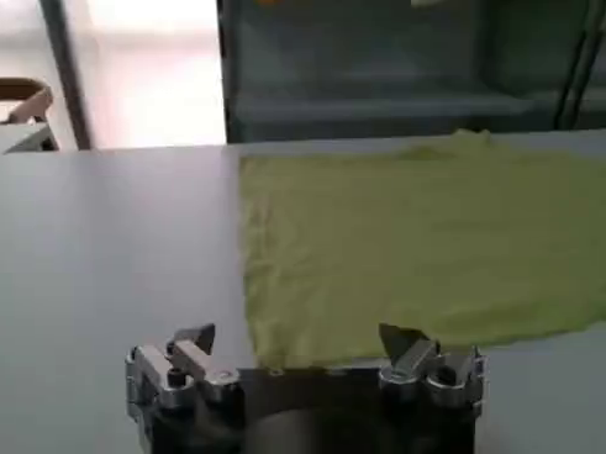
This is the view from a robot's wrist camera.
- Which is closer to the camera if you compare the surface at (115, 297) and the shirt at pixel (433, 233)?
= surface at (115, 297)
- The surface at (59, 238) closer than the surface at (531, 172)?
= Yes
- Which one is more in the foreground, the surface at (25, 396) or the surface at (417, 24)?
= surface at (25, 396)
- How far off is the surface at (114, 360) from whoever took this picture in inches? Digits only.
= 10.5
- So how far away from us is the surface at (570, 162) in this picture in inches? Digits only.
= 24.1
- how far is it the shirt at pixel (433, 233) to the surface at (417, 24)
[inches] Digits only.
= 50.8
- Say how far the surface at (115, 297) is from the surface at (531, 172). [inches] Digits only.
= 21.5
